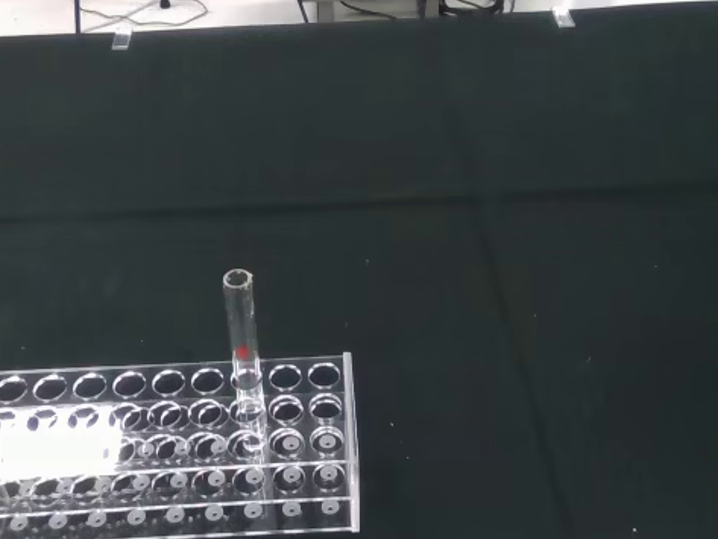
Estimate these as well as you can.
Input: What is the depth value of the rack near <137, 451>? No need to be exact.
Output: 55 centimetres.
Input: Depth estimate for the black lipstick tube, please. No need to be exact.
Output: Black lipstick tube not visible.
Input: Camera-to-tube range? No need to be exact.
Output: 54 centimetres.
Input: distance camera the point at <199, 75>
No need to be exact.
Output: 97 centimetres.
